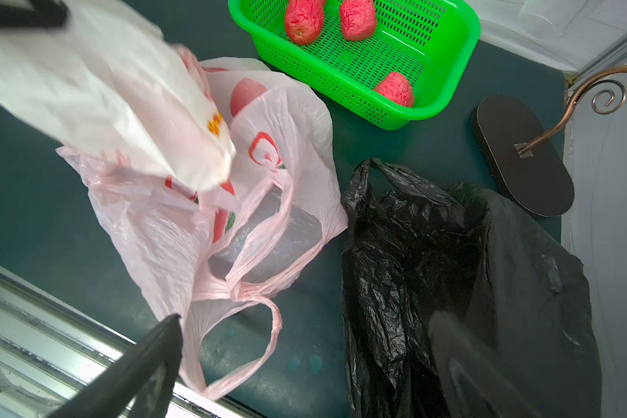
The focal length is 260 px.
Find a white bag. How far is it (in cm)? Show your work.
Position in the image: (110, 89)
Endpoints: (62, 143), (129, 7)
Size in pixels = sqrt((129 - 62)^2 + (143 - 7)^2) = 152 px
True size ≈ 10.7 cm
Distance = focal length * true size / size in pixels = 260 * 10.7 / 152 = 18.3 cm
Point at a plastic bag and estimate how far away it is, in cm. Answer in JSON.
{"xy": [457, 236], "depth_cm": 31.0}
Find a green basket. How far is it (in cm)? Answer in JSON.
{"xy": [422, 43], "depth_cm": 50.9}
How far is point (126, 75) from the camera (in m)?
0.186
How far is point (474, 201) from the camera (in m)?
0.269
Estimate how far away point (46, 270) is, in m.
0.342
